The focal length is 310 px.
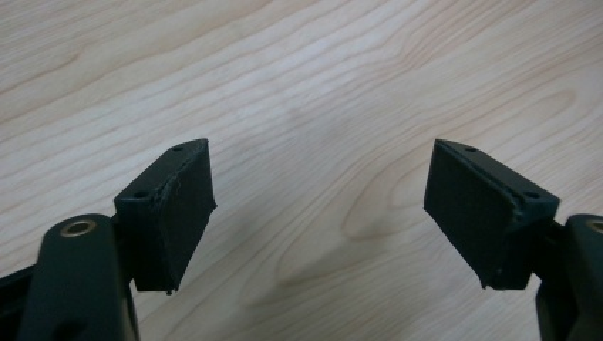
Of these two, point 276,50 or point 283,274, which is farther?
point 276,50

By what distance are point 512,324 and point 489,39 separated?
4.99 inches

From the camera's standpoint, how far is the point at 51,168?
123 millimetres

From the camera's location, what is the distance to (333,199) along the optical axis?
0.401 ft

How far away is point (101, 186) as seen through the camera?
12.1 centimetres

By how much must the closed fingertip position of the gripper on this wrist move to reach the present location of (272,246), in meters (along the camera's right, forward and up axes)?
(-0.016, 0.008, -0.033)

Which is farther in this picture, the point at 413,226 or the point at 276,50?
the point at 276,50

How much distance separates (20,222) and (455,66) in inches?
7.62

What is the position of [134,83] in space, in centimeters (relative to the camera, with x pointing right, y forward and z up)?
(-7.4, 13.6, 3.9)

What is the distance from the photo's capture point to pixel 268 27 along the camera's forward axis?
14.8 cm

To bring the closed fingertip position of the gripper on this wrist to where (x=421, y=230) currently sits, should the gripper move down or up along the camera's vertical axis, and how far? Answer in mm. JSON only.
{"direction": "down", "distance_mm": 28}

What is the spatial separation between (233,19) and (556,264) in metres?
0.153

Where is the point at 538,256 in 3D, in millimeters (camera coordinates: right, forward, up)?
(55, 71, -20)

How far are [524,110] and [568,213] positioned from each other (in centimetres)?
4.7

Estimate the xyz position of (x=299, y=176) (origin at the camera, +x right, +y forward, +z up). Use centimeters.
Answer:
(-0.1, 12.5, -0.3)

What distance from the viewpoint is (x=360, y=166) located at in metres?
0.127

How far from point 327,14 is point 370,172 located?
8.3 cm

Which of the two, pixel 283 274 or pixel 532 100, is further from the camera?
pixel 532 100

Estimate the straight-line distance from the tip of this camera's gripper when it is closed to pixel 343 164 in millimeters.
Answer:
23

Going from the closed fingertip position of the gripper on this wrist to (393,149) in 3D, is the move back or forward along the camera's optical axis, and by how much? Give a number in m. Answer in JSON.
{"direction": "forward", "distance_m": 0.022}

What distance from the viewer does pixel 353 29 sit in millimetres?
149

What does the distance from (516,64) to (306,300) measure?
0.143 m

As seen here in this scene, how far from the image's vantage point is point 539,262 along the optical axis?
0.070 metres

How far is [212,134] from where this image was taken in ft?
0.425

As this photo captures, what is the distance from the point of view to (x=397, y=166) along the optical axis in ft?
0.417
